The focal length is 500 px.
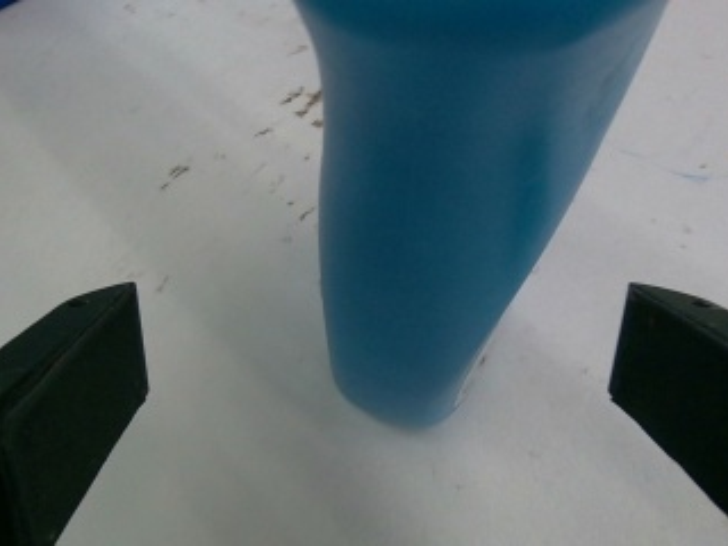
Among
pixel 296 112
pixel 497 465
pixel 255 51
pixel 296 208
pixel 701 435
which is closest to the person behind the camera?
pixel 701 435

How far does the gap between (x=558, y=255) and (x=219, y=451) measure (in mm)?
143

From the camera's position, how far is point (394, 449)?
0.160 metres

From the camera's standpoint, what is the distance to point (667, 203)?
0.207 meters

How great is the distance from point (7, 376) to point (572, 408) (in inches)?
6.24

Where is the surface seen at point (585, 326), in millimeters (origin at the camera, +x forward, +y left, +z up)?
(181, -78, -19)

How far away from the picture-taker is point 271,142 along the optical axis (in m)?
0.228

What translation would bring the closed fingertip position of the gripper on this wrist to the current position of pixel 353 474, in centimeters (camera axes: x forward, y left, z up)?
(4.3, 0.5, -5.7)

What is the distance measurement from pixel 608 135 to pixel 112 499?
24.2 centimetres

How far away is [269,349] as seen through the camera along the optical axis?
0.177 m

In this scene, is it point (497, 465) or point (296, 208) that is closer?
point (497, 465)

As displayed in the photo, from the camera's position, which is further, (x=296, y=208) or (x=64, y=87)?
(x=64, y=87)

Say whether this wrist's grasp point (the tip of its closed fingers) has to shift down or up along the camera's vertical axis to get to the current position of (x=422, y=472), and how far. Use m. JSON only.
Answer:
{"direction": "down", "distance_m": 0.056}

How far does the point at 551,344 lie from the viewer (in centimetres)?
17.7

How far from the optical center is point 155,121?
23.7cm

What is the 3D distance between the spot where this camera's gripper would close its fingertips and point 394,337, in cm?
1.6

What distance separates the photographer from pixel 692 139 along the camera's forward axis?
22.4 centimetres

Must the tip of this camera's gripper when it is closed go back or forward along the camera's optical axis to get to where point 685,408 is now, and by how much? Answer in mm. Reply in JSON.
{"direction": "back", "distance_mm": 30}

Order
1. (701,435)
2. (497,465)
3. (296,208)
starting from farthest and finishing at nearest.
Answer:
1. (296,208)
2. (497,465)
3. (701,435)

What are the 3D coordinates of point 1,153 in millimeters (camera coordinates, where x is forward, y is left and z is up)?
(228, 177, 58)

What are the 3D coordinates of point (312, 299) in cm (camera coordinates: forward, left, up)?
(18.7, 2.0, -1.0)

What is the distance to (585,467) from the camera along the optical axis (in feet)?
0.516

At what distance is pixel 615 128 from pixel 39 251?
257mm

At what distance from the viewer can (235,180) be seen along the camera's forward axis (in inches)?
8.54

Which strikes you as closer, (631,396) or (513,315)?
(631,396)

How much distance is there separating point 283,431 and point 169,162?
136 mm

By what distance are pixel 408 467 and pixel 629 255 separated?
0.117 meters
